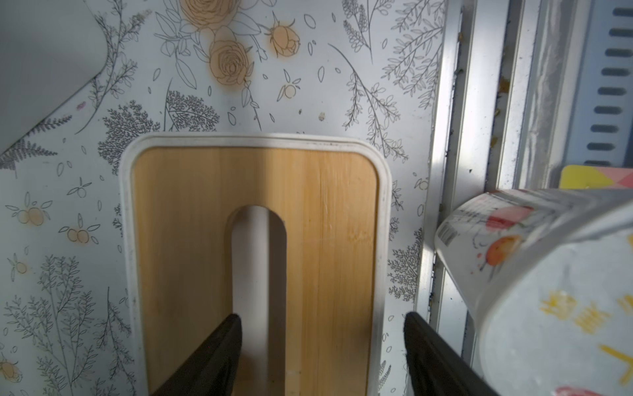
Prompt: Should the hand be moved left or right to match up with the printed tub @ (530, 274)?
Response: Right, no doubt.

